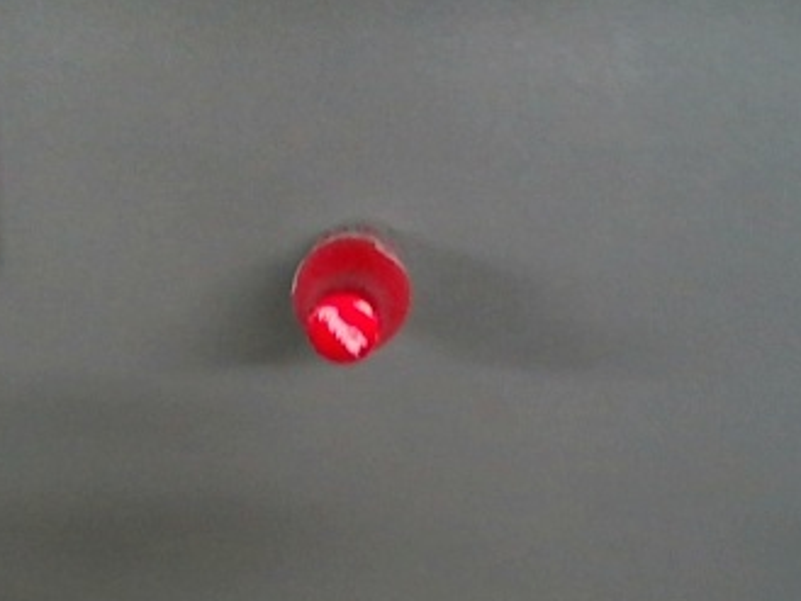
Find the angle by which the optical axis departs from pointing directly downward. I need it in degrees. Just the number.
9
